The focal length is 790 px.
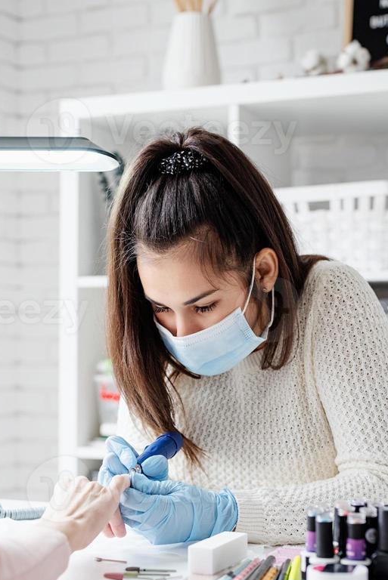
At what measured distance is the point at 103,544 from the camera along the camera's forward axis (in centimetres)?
102

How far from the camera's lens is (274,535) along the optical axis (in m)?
1.04

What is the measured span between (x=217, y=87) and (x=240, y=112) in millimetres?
95

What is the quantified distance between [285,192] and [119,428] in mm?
911

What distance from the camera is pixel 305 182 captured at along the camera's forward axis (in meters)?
2.45

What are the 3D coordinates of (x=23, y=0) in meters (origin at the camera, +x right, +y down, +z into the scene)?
(-0.60, -1.02, 2.84)

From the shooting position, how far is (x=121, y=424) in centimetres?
137

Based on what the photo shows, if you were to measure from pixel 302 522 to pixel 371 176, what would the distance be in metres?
1.52

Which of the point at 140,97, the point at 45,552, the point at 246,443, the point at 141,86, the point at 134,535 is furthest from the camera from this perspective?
the point at 141,86

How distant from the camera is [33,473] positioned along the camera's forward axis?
2721 mm

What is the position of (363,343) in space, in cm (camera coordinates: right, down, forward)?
(26, 8, 120)

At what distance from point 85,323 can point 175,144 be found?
3.72 ft

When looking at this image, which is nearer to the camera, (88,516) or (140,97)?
(88,516)

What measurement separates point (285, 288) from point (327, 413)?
0.21 metres

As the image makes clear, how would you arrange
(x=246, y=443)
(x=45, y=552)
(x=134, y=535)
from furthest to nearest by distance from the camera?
(x=246, y=443) > (x=134, y=535) > (x=45, y=552)

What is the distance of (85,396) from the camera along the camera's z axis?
2.28m

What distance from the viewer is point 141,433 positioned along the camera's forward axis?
4.29ft

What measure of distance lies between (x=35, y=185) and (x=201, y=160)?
1710 mm

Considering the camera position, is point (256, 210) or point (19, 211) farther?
point (19, 211)

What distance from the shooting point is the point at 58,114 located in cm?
276

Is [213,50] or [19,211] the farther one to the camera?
[19,211]

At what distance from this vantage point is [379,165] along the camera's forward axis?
7.77ft

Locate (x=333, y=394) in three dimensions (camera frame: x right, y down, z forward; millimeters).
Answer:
(212, 159, 1194)
